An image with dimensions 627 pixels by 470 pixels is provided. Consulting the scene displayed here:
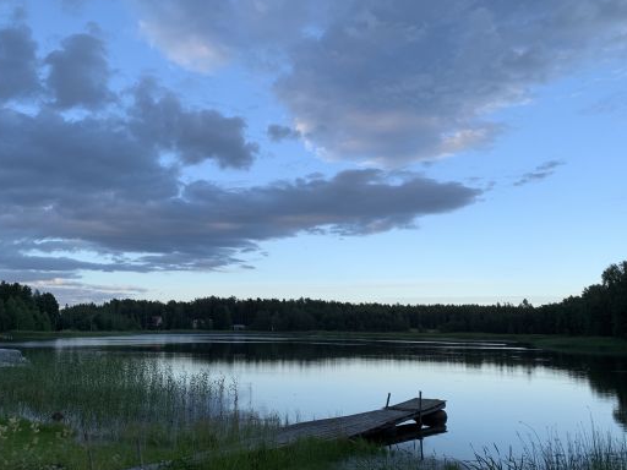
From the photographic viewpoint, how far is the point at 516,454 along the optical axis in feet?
68.4

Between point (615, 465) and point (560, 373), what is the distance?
40.6 meters

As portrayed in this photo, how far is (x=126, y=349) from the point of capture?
236 ft

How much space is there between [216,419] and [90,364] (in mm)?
10095

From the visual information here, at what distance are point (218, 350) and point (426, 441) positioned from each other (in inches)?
2200

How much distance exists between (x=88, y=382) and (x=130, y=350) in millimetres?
42681

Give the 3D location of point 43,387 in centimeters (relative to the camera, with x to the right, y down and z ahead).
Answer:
(-1264, 715, 2809)

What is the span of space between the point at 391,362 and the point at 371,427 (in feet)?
137

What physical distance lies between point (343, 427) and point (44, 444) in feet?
31.3

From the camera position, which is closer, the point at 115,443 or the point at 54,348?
the point at 115,443

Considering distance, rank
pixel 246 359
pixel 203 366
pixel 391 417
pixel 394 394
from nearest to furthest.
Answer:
pixel 391 417, pixel 394 394, pixel 203 366, pixel 246 359

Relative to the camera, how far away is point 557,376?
158ft

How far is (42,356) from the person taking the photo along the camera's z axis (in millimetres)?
37305

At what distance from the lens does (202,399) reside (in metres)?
27.8

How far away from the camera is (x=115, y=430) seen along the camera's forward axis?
2174cm

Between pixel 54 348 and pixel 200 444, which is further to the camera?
pixel 54 348

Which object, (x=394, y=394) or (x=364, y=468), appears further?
(x=394, y=394)

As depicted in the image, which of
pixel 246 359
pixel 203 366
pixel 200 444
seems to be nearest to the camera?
pixel 200 444

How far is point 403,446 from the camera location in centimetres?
2351

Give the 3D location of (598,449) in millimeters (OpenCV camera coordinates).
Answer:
(6421, 4860, 13980)

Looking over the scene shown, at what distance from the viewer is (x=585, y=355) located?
246ft

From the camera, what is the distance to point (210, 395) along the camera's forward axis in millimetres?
28680

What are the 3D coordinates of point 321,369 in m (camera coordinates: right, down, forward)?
(0.67, 11.66, 52.91)
